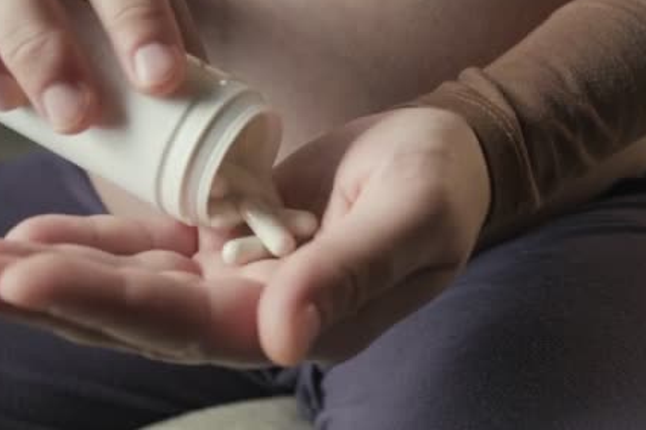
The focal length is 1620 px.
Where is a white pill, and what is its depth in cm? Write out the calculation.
Pixel: (268, 228)
Opposite edges: (243, 201), (291, 252)
Size in the image = √((291 − 243)² + (252 − 201)²) = 70 px
True size ≈ 1.9 cm
Distance = focal length × true size ÷ size in the image = 1620 × 1.9 ÷ 70 = 44.0 cm
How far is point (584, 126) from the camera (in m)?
0.49
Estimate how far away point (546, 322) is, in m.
0.50
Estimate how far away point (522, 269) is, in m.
0.52
